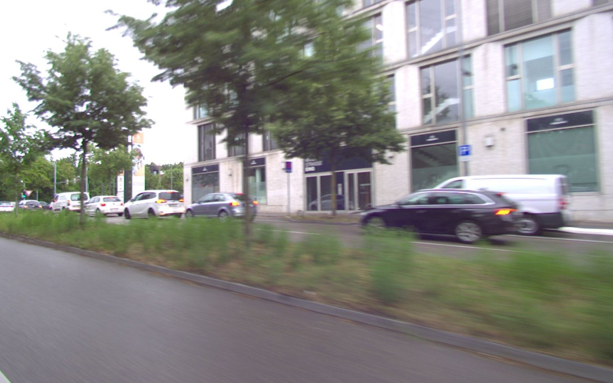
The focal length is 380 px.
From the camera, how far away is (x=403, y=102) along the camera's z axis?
22.5m

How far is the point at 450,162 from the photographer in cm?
2432

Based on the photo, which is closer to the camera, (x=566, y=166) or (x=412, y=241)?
(x=412, y=241)

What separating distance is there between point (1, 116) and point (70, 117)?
9.12 metres

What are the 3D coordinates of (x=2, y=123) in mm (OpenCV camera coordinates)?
(-15013, -3238, 17723)

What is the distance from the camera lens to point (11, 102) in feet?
59.9

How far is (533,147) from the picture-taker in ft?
61.2

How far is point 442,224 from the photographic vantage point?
10.9 meters

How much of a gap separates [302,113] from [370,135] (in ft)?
30.8

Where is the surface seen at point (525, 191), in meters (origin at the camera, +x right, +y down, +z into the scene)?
(6.65, 0.00, 12.18)

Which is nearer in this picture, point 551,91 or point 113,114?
point 113,114

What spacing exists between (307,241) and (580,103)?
16268mm

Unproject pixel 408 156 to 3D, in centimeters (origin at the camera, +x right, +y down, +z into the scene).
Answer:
(578, -193, 2222)

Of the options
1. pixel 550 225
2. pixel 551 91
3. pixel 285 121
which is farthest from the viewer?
pixel 551 91

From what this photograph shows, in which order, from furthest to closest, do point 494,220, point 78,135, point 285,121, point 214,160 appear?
1. point 214,160
2. point 78,135
3. point 494,220
4. point 285,121

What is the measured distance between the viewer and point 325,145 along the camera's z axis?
1667cm

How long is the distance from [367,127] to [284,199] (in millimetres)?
12566

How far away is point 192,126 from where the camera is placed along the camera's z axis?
35117 mm

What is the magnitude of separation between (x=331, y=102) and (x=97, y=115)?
9.59m

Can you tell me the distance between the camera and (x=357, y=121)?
52.6 feet

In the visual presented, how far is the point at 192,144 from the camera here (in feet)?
115

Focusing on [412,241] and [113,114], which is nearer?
[412,241]

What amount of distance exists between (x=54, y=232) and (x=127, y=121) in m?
4.35
